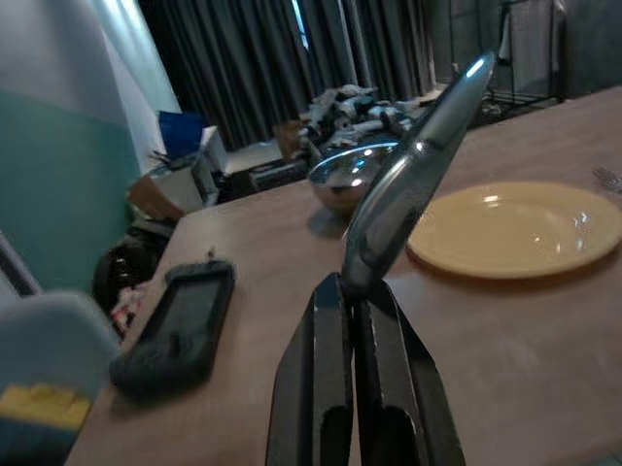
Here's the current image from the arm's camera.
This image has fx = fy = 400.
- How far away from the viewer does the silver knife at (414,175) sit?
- 3.3 in.
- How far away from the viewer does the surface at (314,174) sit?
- 22.9 in.
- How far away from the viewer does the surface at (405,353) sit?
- 2.8 in.
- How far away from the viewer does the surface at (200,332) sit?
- 14.9 in.
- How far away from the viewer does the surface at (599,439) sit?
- 8.7 in.
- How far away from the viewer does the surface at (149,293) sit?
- 20.9 in.
